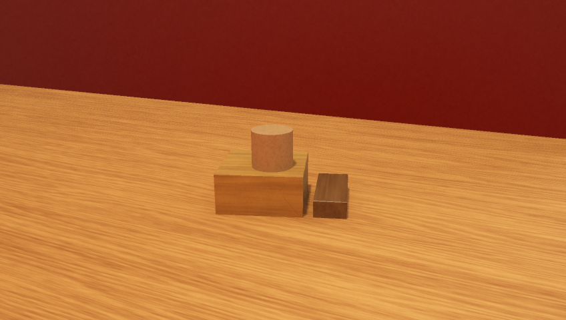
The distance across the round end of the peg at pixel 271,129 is 3.1cm.
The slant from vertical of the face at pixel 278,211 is 0°.
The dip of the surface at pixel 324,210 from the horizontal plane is 90°.
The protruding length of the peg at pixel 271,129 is 2.8cm.
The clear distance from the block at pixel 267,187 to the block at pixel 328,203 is 0.7cm.
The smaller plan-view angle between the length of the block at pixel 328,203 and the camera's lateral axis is 83°.
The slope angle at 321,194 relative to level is 0°.
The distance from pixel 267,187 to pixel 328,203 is 4.5cm.
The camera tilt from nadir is 72°.
